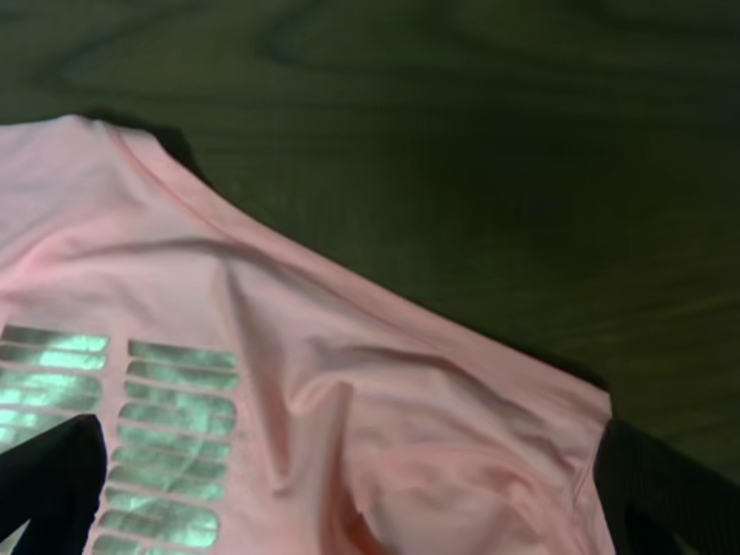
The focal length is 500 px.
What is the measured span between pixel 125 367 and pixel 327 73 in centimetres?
19.2

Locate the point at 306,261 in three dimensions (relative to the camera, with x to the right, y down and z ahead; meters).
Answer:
(-0.033, -0.008, 0.259)

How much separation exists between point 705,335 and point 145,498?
287 mm

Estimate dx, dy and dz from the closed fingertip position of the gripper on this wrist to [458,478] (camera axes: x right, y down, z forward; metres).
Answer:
(0.046, 0.061, 0.144)

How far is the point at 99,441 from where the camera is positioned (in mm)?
93

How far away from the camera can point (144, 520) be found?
248mm

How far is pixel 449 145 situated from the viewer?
264 millimetres

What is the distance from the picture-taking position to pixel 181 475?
249 millimetres

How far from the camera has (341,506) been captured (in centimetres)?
24.1

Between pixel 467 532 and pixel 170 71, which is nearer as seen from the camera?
pixel 467 532

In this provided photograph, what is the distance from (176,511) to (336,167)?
0.638 ft

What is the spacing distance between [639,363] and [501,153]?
0.401ft

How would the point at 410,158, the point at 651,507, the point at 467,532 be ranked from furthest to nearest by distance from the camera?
the point at 410,158 → the point at 467,532 → the point at 651,507

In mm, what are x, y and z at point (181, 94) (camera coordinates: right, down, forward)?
(-107, -103, 277)

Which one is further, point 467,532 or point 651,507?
point 467,532

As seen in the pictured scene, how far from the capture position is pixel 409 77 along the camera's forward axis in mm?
270

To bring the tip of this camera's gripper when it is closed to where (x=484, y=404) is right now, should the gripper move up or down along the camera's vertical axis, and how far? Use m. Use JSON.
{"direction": "down", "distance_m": 0.026}

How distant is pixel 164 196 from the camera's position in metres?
0.267

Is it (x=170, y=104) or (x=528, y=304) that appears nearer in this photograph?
(x=528, y=304)

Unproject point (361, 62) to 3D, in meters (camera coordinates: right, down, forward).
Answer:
(-0.005, -0.118, 0.273)

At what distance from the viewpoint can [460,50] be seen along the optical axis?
270 mm

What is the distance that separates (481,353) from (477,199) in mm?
78

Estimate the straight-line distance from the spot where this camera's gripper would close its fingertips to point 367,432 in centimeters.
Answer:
15.5

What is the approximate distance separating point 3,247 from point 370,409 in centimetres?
22.2

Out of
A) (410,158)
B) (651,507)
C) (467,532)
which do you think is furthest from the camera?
(410,158)

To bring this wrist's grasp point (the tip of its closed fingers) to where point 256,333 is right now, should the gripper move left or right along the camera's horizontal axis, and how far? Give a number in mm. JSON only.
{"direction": "left", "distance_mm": 54}

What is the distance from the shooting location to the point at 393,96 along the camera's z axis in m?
0.269
